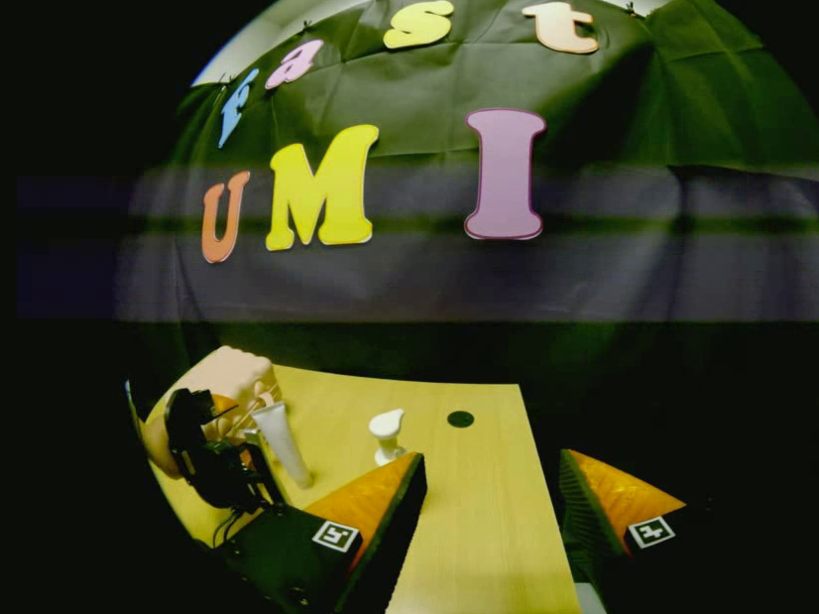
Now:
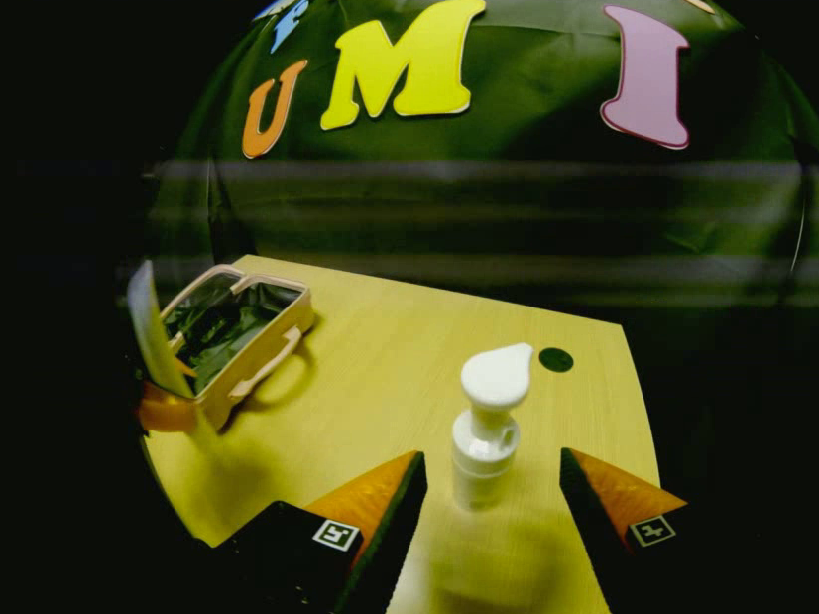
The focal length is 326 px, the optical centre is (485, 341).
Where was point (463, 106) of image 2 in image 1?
[368, 237]
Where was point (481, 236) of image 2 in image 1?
[394, 332]
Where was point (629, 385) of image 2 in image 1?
[521, 432]
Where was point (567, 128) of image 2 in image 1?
[445, 237]
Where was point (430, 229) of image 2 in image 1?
[355, 330]
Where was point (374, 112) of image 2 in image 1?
[305, 240]
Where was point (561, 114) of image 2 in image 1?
[438, 229]
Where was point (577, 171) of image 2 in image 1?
[458, 271]
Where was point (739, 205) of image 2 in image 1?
[601, 268]
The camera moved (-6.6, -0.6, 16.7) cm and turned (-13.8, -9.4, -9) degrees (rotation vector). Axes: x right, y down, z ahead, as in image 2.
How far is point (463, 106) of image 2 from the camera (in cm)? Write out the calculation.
Same point in image 1: (368, 237)
Lens distortion: too large to triangulate
Depth by eye: about 42.6 cm
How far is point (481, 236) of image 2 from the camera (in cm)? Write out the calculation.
Same point in image 1: (394, 332)
Lens distortion: too large to triangulate
Depth by eye: about 59.5 cm
